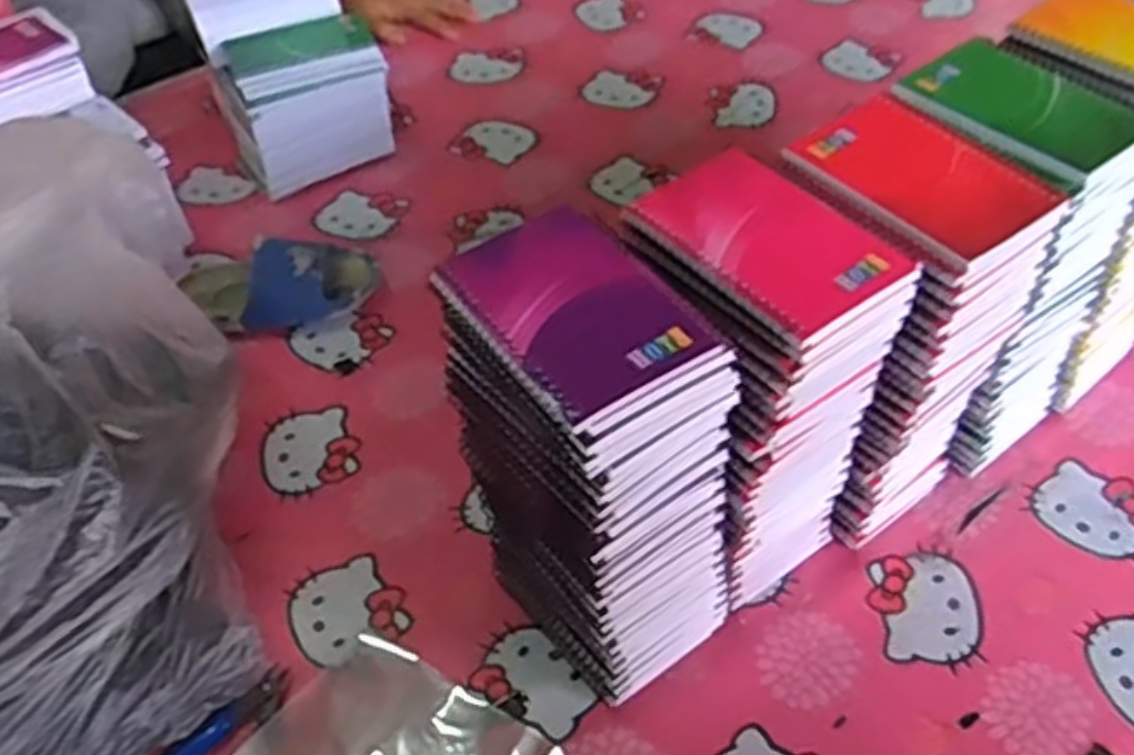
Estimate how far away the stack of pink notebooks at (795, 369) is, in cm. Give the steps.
Endpoints: (704, 161), (821, 549)
Real size ≈ 24.4 cm
Apparent size = sqrt((821 - 704)^2 + (549 - 161)^2) = 405 px
Focal length ≈ 1030 px
Depth = focal length * real size / apparent size = 1030 * 24.4 / 405 = 62.1 cm
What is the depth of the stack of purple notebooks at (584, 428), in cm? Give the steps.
Endpoints: (545, 213), (671, 666)
Real size ≈ 27.1 cm
Apparent size = sqrt((671 - 545)^2 + (666 - 213)^2) = 470 px
Depth = focal length * real size / apparent size = 1030 * 27.1 / 470 = 59.4 cm
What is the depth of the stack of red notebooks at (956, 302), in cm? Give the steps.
Endpoints: (876, 95), (930, 491)
Real size ≈ 25.6 cm
Apparent size = sqrt((930 - 876)^2 + (491 - 95)^2) = 400 px
Depth = focal length * real size / apparent size = 1030 * 25.6 / 400 = 65.9 cm
